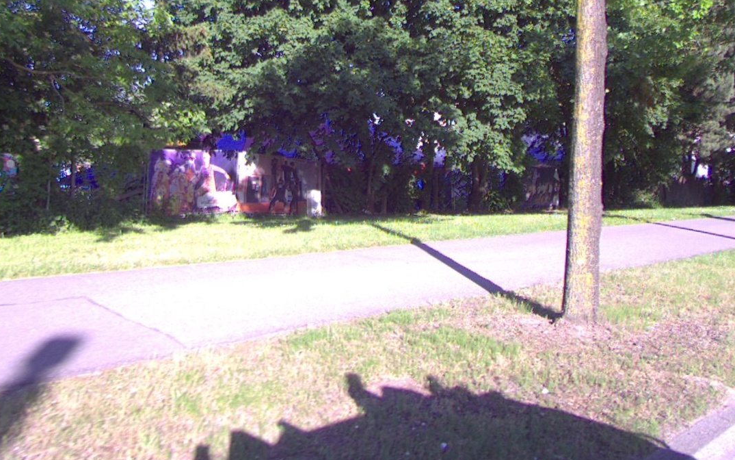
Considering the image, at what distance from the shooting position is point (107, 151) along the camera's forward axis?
15.3m

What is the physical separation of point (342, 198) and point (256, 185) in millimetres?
3454

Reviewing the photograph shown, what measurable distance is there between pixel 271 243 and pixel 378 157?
1435 cm

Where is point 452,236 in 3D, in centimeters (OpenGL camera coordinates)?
(147, -10, -1258)

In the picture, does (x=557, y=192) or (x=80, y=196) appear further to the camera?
(x=557, y=192)

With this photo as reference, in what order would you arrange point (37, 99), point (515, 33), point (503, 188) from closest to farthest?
point (37, 99), point (515, 33), point (503, 188)

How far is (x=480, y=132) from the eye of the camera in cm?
1973

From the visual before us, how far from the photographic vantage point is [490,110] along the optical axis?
1955 centimetres

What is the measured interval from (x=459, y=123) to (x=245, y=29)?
6.62 metres

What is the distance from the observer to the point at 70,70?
40.0 feet

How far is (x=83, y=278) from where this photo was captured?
6.86 metres

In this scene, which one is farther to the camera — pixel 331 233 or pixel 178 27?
pixel 178 27

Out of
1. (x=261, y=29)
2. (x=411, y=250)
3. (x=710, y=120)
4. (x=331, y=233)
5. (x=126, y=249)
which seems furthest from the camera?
(x=710, y=120)

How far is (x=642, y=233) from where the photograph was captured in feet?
48.8

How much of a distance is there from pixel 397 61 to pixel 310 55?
10.4 ft

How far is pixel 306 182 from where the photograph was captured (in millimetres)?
21828

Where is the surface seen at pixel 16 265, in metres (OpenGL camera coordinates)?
(-3.88, -0.39, -7.12)

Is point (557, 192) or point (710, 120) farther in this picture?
point (710, 120)

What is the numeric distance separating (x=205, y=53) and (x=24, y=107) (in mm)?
6718

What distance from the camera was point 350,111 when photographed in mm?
17797

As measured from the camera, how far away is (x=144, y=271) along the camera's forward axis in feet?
24.5

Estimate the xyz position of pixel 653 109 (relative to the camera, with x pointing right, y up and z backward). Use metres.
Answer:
(9.80, 4.09, -25.08)

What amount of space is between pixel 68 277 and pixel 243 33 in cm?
1345
